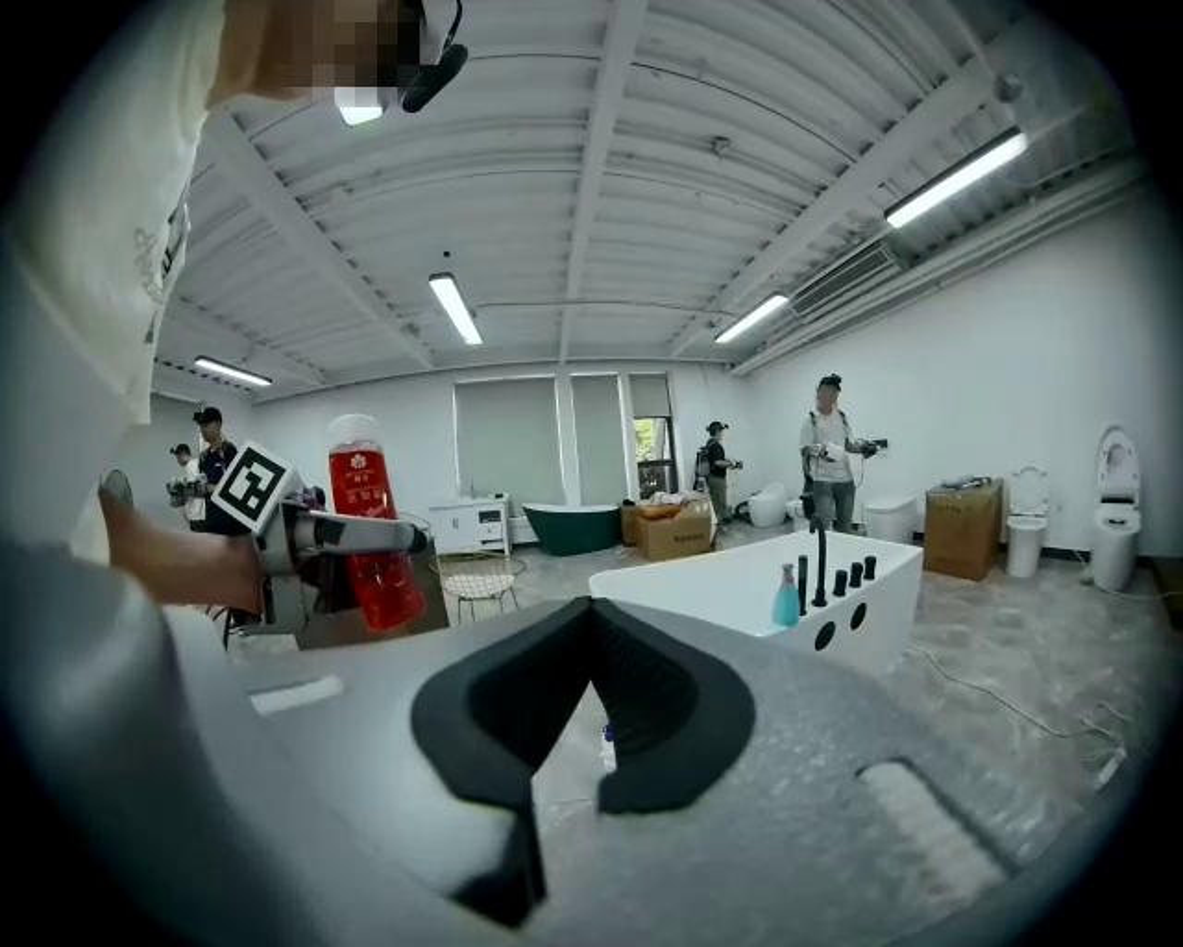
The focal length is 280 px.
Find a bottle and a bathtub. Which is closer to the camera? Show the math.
Bottle: pixel (389, 592), depth ≈ 19.9 cm
Bathtub: pixel (568, 531), depth ≈ 333.2 cm
Comparison: 19.9 < 333.2
Closer to the camera: bottle
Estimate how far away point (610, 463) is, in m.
4.145
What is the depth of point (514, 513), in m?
3.918
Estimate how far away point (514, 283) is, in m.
2.267
